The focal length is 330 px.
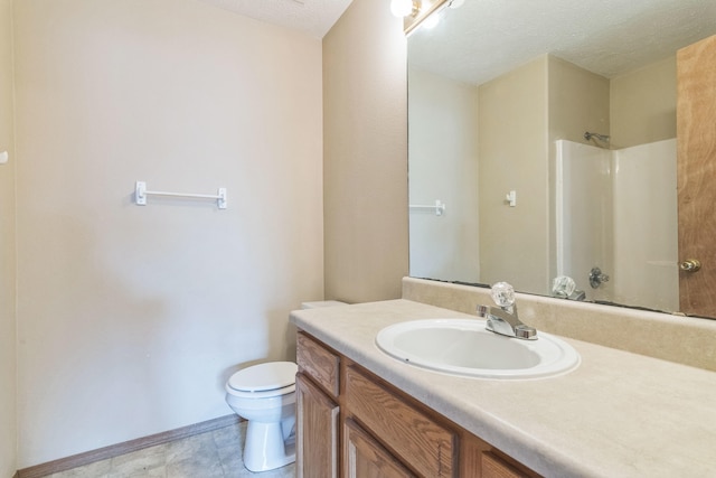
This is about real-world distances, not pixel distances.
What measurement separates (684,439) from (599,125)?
752mm

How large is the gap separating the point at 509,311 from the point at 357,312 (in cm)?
51

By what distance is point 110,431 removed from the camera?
5.35ft

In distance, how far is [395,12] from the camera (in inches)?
56.2

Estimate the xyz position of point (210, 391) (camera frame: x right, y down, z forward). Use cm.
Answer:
(-84, 87, 186)

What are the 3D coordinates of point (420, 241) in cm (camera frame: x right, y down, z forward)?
(28, 1, 146)

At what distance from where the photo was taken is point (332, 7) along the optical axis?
190cm

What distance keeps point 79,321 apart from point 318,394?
1.34m

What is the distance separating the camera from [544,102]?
1.02 metres

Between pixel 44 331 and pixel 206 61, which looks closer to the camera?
pixel 44 331

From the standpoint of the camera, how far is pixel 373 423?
30.5 inches

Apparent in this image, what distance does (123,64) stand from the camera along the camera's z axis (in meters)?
1.66

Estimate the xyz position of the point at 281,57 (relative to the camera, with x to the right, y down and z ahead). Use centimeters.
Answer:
(-49, -116, 208)

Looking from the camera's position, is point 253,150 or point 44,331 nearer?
point 44,331

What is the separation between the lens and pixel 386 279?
165 centimetres

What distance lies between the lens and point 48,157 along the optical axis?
151 cm

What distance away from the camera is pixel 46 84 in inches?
59.3

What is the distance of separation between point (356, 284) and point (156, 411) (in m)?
1.25

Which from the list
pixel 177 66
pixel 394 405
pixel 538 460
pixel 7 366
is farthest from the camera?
pixel 177 66

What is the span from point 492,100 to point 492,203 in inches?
14.7

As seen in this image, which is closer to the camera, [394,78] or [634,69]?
[634,69]

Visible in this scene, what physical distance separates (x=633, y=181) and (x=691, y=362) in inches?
16.5

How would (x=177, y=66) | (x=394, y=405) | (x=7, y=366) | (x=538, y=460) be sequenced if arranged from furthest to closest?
1. (x=177, y=66)
2. (x=7, y=366)
3. (x=394, y=405)
4. (x=538, y=460)
